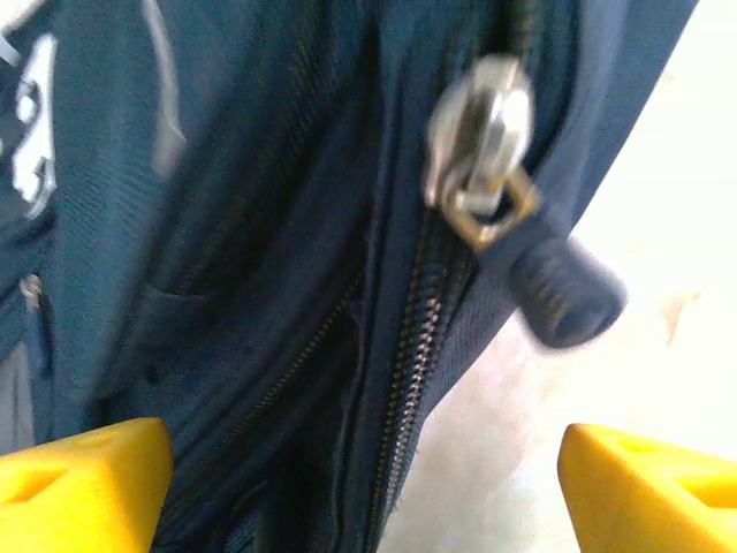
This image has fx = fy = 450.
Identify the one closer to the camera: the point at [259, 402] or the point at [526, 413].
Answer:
The point at [259, 402]
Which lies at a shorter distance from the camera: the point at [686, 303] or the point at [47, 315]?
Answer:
The point at [686, 303]
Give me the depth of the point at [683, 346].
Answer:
Approx. 16.5 cm
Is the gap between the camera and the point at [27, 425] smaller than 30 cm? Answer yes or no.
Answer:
Yes
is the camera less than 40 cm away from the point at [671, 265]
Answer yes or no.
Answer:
Yes
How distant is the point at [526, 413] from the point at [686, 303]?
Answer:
Approx. 7.3 cm
